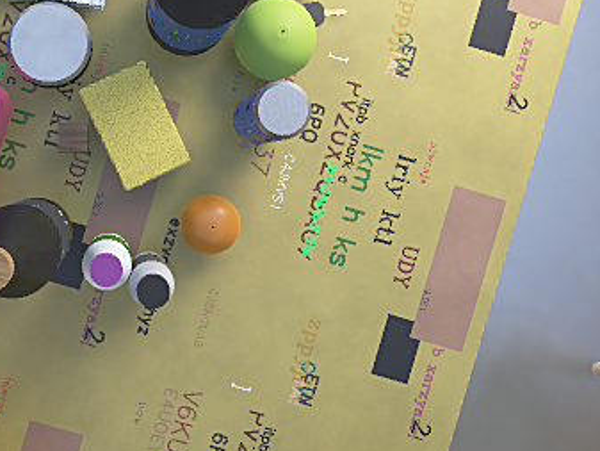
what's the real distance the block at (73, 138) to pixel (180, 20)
approximately 195 mm

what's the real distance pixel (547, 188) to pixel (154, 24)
approximately 1086 mm

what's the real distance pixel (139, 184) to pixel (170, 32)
approximately 159 mm

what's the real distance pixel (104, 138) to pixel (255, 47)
approximately 176 mm

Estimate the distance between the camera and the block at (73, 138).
approximately 753 mm

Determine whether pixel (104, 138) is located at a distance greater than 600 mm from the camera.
yep

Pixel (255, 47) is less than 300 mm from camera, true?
nope

